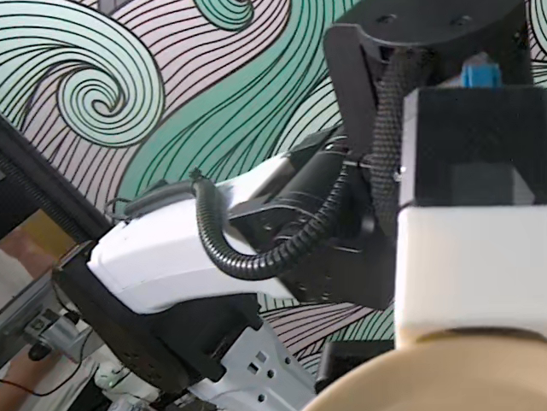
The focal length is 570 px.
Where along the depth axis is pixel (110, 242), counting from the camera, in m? Around 0.446 m.
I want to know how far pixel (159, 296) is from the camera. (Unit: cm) Around 44.4 cm.
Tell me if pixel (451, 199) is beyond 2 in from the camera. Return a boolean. True
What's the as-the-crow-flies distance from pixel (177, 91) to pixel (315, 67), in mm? Around 160 mm.
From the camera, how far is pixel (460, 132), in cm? Around 10.2 cm.
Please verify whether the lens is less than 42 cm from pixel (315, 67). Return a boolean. False
